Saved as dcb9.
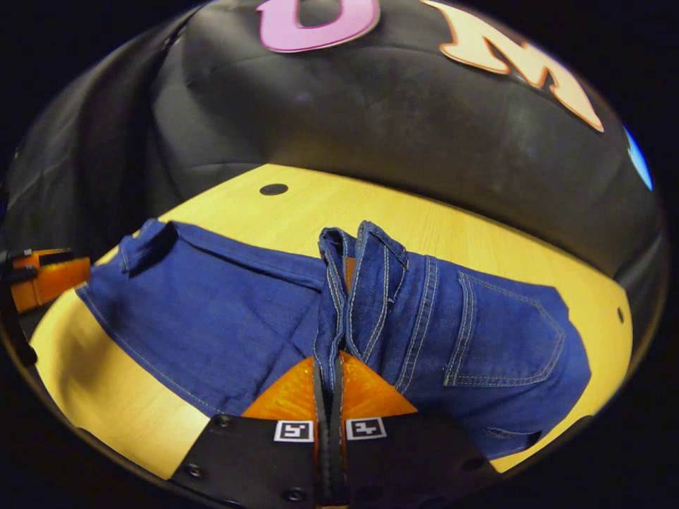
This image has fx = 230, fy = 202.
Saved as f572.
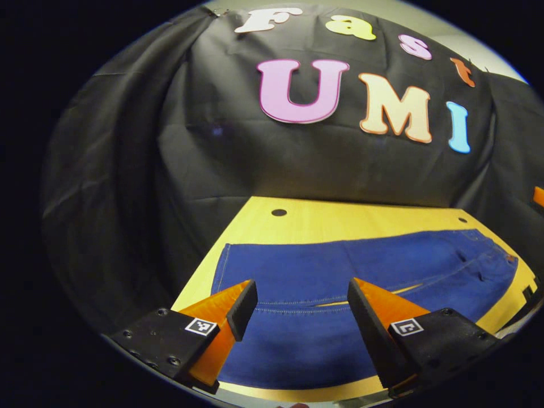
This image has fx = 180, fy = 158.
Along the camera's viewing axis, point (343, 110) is 501mm out.
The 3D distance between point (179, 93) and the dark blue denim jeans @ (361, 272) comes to 896mm.
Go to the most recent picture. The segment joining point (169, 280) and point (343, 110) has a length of 1064mm.
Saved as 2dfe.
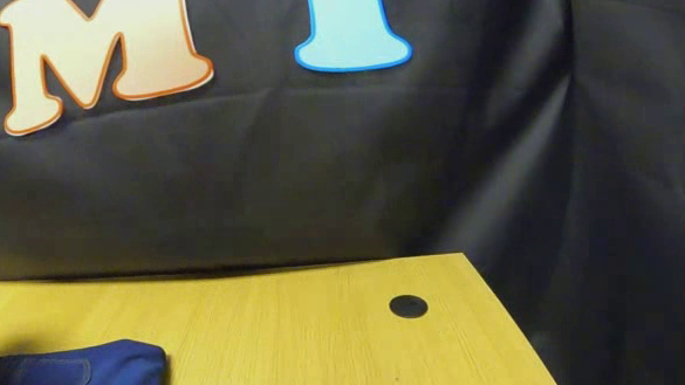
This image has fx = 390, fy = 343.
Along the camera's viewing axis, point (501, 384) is 385mm out.
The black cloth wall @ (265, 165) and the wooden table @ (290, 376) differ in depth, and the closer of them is the wooden table.
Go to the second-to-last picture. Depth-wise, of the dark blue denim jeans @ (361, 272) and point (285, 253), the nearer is the dark blue denim jeans @ (361, 272).
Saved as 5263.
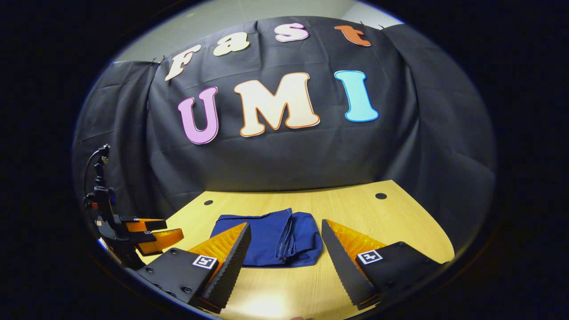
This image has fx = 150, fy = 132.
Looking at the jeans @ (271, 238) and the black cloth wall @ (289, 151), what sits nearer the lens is the jeans.
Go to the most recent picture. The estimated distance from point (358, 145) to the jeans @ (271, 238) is 615mm.
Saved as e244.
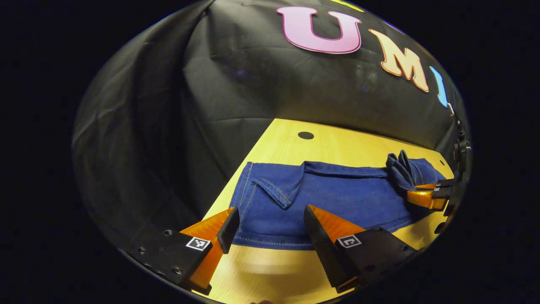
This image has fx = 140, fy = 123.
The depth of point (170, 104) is 391mm.
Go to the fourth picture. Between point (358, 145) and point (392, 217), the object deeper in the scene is point (358, 145).
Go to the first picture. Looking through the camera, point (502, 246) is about 340mm away.
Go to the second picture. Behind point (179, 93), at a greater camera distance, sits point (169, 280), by 157mm.
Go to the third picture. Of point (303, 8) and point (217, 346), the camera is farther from point (303, 8).
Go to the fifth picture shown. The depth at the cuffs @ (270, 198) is 222mm.
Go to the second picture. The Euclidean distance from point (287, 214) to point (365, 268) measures 311mm.
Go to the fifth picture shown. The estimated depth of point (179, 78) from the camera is 399mm.
